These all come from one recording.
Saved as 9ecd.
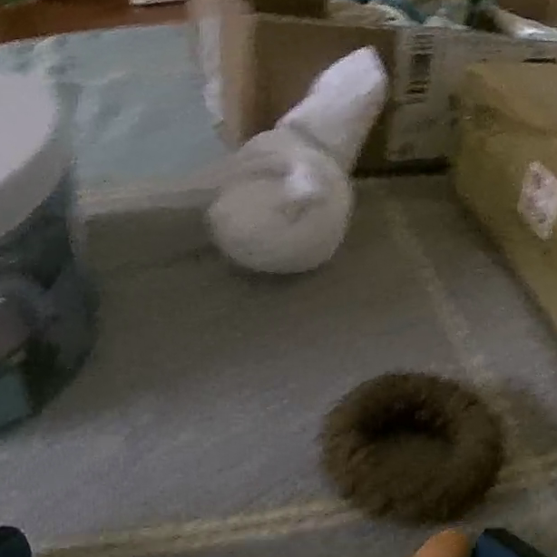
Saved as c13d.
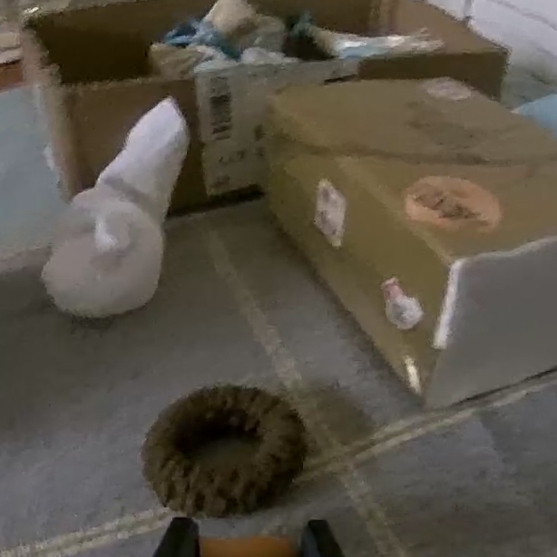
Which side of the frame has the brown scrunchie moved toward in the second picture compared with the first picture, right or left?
left

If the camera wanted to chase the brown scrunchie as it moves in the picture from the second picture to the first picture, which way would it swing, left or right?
right

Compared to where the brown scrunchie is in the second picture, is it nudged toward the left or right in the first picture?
right

